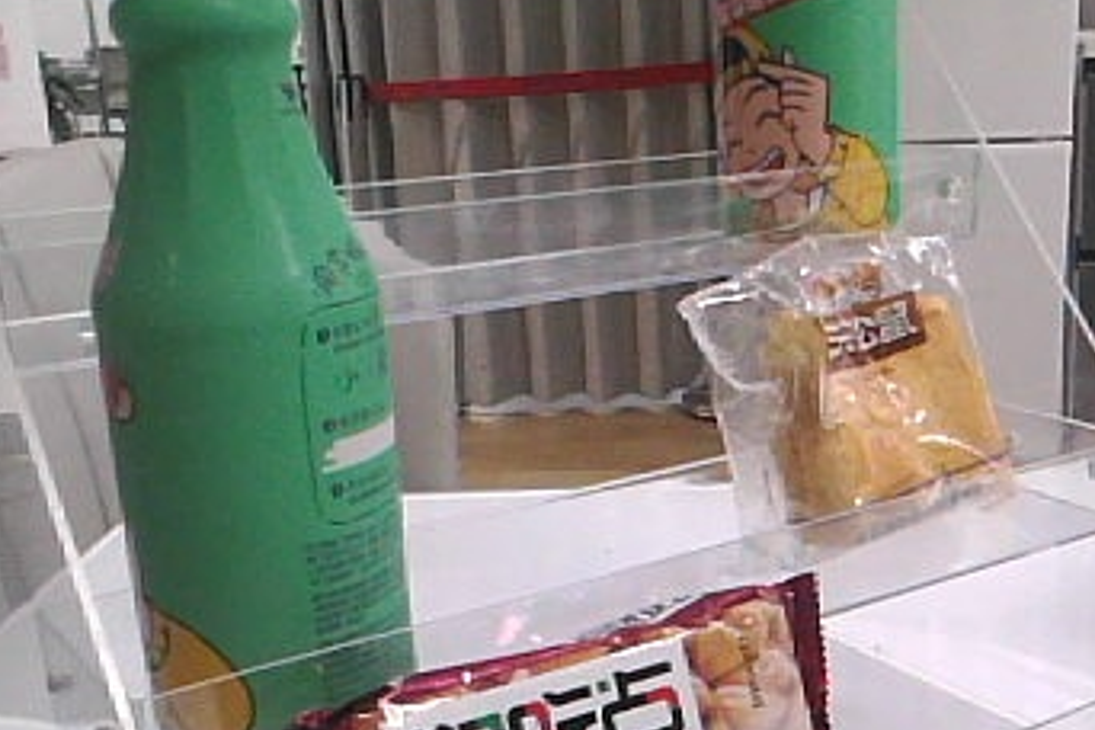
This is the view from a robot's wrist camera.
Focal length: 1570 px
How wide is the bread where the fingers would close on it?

9 centimetres wide.

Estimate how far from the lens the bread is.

50 centimetres.

